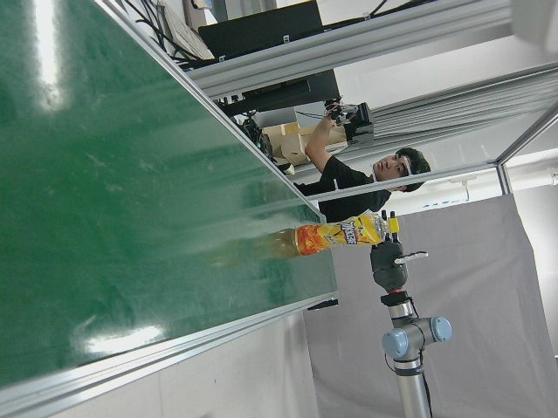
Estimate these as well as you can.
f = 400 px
How far is the spot at pixel (x=539, y=299) from me, looking through this camera? No need to be exact.
approximately 153 centimetres

For this image, determine the depth of the spot at pixel (x=72, y=186). No need to be exact.
approximately 24 centimetres

depth check: the spot at pixel (x=325, y=30) beyond the spot at pixel (x=174, y=84)? (Y/N)
Y

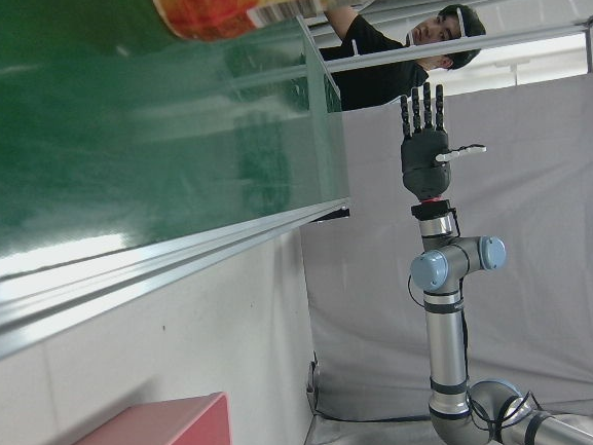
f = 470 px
How far is the spot at pixel (x=54, y=147) from me, looking through this camera? No need to be exact.
approximately 14 centimetres

For this image, determine the depth of the spot at pixel (x=116, y=109). No need to be exact.
approximately 18 centimetres

depth check: the spot at pixel (x=198, y=46) beyond the spot at pixel (x=345, y=301)? (Y/N)
N

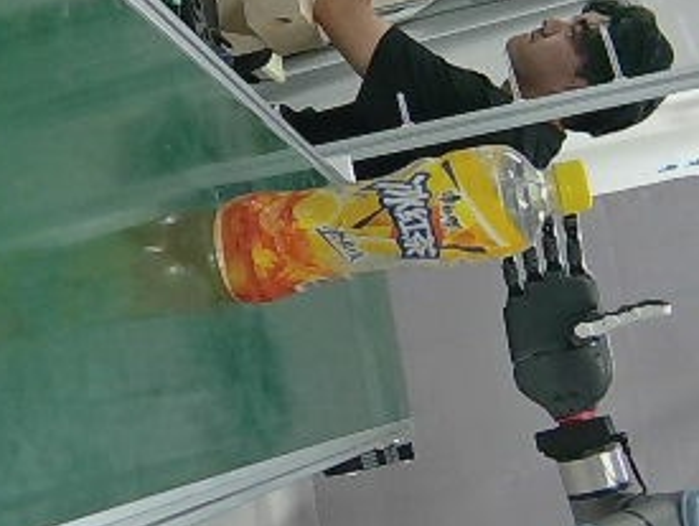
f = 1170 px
How far is the spot at pixel (x=240, y=247) from me, looking through this camera? No need to be exact.
approximately 71 centimetres

For this image, determine the depth of the spot at pixel (x=21, y=202). No need to be exact.
approximately 42 centimetres

depth check: the spot at pixel (x=690, y=296) beyond the spot at pixel (x=629, y=512)? (Y/N)
Y

